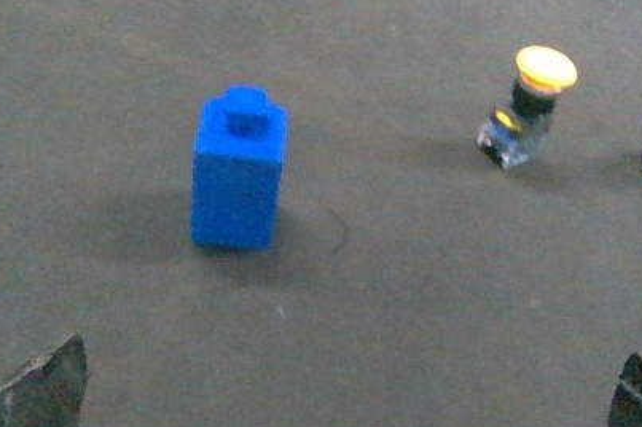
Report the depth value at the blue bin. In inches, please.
13.1 inches.

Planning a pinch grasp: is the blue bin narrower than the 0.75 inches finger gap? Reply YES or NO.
NO.

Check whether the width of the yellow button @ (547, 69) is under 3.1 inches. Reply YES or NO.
YES.

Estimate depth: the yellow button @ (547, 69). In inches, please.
16.5 inches.

